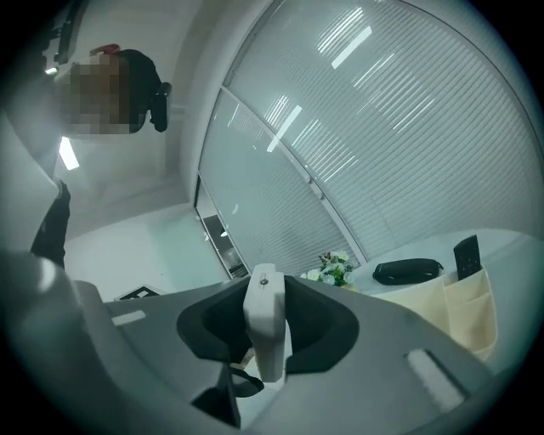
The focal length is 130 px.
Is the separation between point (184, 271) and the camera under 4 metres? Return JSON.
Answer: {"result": true}
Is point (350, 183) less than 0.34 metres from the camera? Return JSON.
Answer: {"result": false}
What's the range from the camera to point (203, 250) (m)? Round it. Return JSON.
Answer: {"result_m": 1.9}
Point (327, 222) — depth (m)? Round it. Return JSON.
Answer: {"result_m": 0.6}
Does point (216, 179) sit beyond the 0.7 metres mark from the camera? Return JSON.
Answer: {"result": true}
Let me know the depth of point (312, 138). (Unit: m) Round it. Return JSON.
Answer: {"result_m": 0.5}
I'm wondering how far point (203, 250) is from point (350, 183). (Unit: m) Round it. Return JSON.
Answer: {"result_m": 2.2}
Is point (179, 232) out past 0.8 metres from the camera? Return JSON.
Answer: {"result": true}
